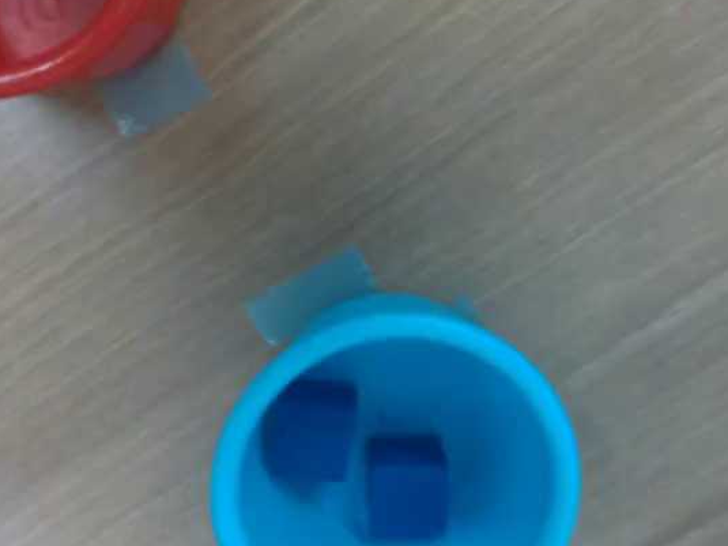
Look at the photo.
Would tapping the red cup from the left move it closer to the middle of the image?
Yes

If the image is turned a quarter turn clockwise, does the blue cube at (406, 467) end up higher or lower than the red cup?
Lower

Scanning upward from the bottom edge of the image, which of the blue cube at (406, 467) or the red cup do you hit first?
The blue cube

